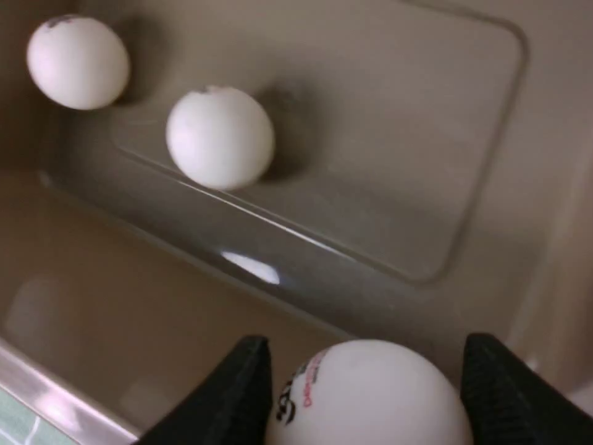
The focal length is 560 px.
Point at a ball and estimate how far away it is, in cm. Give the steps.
Pixel: (367, 396)
Opposite edges: (282, 392), (456, 392)
Size in the image = 456 - 282 = 174 px
Real size ≈ 3.3 cm
Distance = focal length * real size / size in the image = 560 * 3.3 / 174 = 10.6 cm
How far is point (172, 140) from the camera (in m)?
0.215
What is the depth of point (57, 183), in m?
0.285
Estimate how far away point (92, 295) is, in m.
0.207
